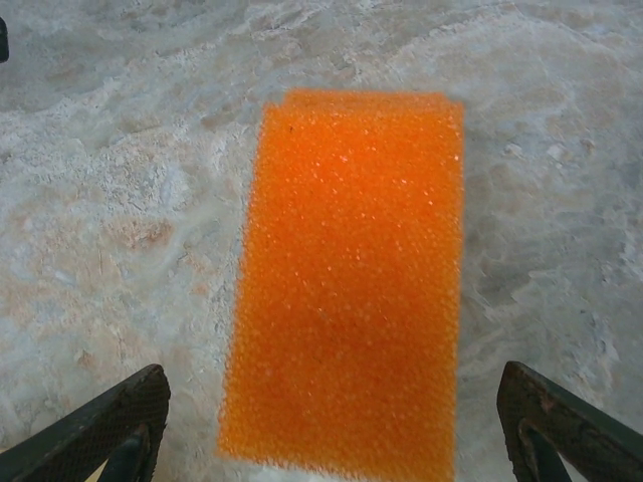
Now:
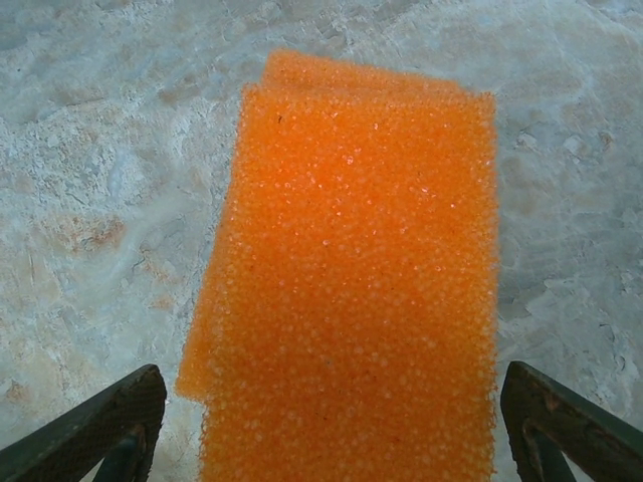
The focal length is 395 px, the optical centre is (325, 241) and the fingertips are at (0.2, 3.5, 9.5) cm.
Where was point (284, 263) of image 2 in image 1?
[291, 240]
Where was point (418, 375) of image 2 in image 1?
[396, 328]
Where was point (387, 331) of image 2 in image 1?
[371, 292]
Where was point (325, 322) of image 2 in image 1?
[321, 286]
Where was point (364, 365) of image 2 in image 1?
[352, 318]
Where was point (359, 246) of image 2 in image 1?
[350, 226]
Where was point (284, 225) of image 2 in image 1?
[292, 211]
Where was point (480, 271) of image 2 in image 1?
[448, 245]
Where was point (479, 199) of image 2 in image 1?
[448, 187]
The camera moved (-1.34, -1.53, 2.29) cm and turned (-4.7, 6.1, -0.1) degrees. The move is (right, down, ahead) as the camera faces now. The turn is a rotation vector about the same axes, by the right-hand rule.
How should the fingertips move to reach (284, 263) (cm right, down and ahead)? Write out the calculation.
Match in image 1: (291, 240)
Lens distortion: small
Corrected for the turn = (291, 240) rotated by (4.7, -6.1, 0.1) degrees = (248, 207)
Disparity in y = 207 − 263 = -56 px
Pixels from centre = 207 − 241 = -34 px
Depth = (focal length × move down − pixels from centre × move ahead) ÷ disparity = (395 × (-1.53) − (-34) × 2.29) ÷ (-56) = (-604.35 − (-77.86)) ÷ (-56) = -526.49 ÷ (-56) = 9.4 cm
Right of the camera = (x − centre x) × depth ÷ focal length = (284 − 325) × 9.4 ÷ 395 = -1.0 cm
Down from the camera = (y − centre y) × depth ÷ focal length = (263 − 241) × 9.4 ÷ 395 = 0.5 cm
From the fingertips = (right, down, depth) − fingertips = (-1.0, 0.5, 9.4) − (0.2, 3.5, 9.5) = (-1.2, -3.0, -0.1) cm
Between the fingers? no
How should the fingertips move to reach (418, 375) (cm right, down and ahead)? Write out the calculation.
Match in image 1: (396, 328)
Lens distortion: small
Corrected for the turn = (396, 328) rotated by (4.7, -6.1, 0.1) degrees = (352, 294)
Disparity in y = 294 − 375 = -81 px
Pixels from centre = 294 − 241 = 53 px
Depth = (focal length × move down − pixels from centre × move ahead) ÷ disparity = (395 × (-1.53) − 53 × 2.29) ÷ (-81) = (-604.35 − 121.37) ÷ (-81) = -725.72 ÷ (-81) = 9.0 cm
Right of the camera = (x − centre x) × depth ÷ focal length = (418 − 325) × 9.0 ÷ 395 = 2.1 cm
Down from the camera = (y − centre y) × depth ÷ focal length = (375 − 241) × 9.0 ÷ 395 = 3.1 cm
From the fingertips = (right, down, depth) − fingertips = (2.1, 3.1, 9.0) − (0.2, 3.5, 9.5) = (1.9, -0.4, -0.5) cm
Between the fingers? yes
